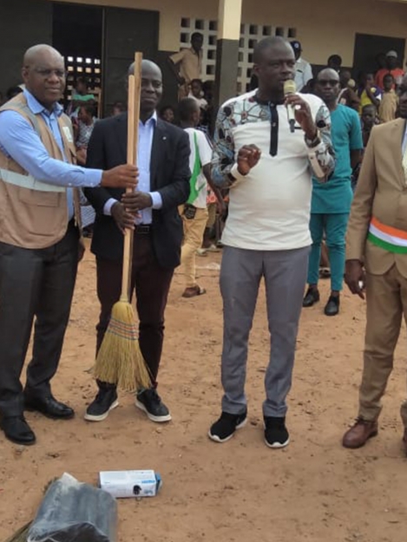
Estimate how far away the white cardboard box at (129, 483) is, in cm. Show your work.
Endpoints: (98, 485), (161, 483)
Real span ~ 29.4 cm
Apparent span = sqrt((161 - 98)**2 + (485 - 483)**2) = 63 px
Focal length ~ 740 px
Depth = focal length * real span / apparent span = 740 * 29.4 / 63 = 345.3 cm
